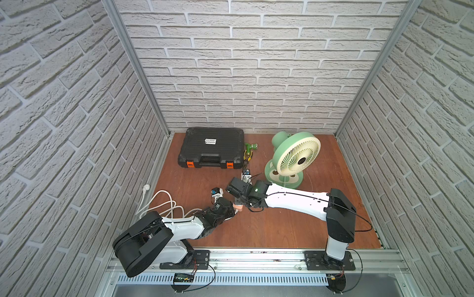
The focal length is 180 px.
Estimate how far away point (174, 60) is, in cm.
89.0
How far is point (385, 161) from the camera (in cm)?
84.9
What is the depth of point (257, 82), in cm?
98.5
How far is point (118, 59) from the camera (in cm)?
77.9
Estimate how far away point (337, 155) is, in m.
1.119
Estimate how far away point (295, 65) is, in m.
0.907
